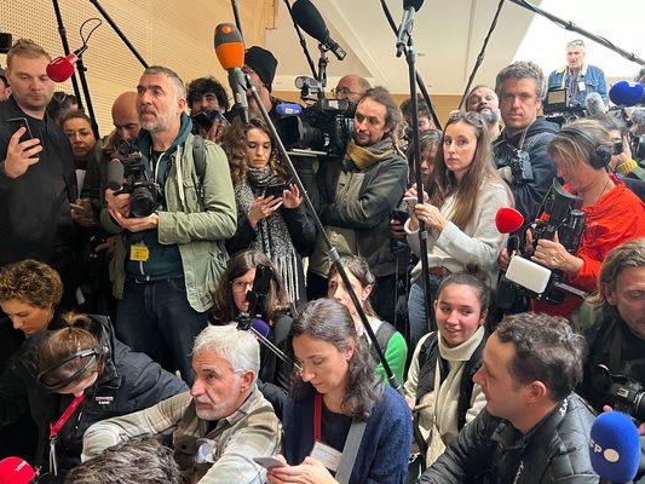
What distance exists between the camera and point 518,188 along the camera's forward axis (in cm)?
221

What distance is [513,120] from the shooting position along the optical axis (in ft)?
7.57

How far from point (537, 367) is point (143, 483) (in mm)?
801

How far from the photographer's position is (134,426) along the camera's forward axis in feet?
5.56

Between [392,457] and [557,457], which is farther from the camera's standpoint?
[392,457]

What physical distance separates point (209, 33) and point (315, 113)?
2990 millimetres

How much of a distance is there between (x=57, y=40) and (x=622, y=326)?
10.6 ft

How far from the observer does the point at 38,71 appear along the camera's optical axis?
84.7 inches

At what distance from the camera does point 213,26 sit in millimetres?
5108

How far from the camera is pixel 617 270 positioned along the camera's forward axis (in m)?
1.56

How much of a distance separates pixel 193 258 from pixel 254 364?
56 cm

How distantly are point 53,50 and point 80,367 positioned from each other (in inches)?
92.3

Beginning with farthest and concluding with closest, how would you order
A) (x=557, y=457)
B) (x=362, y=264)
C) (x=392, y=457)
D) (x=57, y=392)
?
(x=362, y=264)
(x=57, y=392)
(x=392, y=457)
(x=557, y=457)

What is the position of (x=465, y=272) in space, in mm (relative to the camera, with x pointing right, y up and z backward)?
(463, -100, -1978)

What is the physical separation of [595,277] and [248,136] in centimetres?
133

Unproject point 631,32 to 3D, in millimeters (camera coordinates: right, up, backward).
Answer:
(3367, 2291, -6620)

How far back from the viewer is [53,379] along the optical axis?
1738 mm

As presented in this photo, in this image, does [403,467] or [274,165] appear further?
[274,165]

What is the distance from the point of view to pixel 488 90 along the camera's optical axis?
251 cm

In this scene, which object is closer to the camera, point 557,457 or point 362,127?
point 557,457

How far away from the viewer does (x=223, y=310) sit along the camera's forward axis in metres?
2.06

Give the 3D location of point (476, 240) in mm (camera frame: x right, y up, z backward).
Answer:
(499, 6, -1982)

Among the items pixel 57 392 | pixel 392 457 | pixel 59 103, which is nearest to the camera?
pixel 392 457
